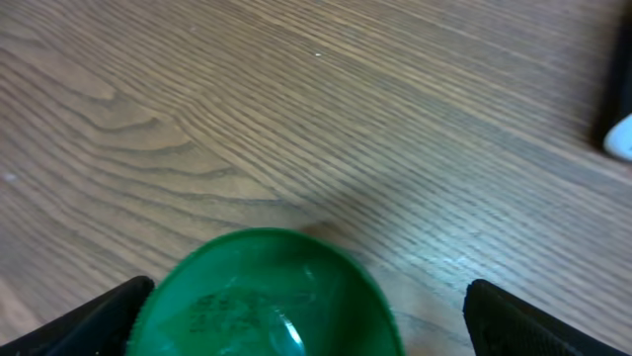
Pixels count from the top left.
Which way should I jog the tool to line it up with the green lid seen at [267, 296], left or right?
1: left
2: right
1
